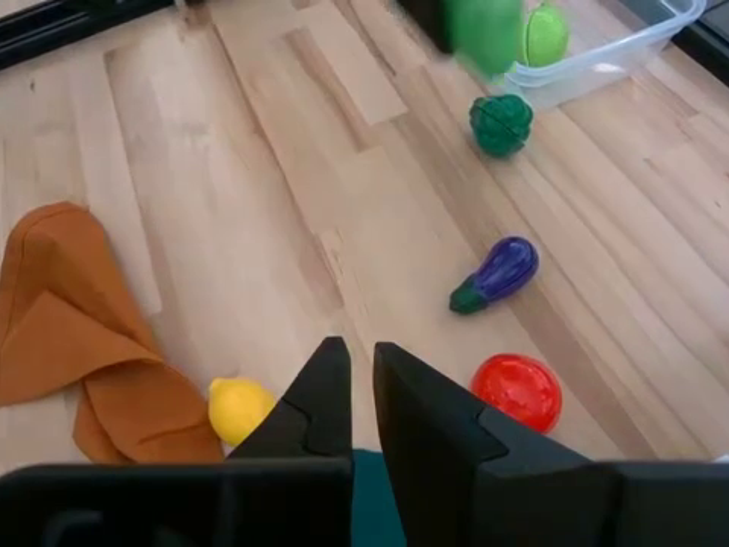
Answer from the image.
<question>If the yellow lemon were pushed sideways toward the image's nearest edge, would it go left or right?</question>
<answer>left</answer>
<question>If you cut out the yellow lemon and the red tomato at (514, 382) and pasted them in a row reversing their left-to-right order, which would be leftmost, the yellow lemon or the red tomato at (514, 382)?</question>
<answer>the red tomato</answer>
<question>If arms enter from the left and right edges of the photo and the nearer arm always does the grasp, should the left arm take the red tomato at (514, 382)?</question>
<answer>no</answer>
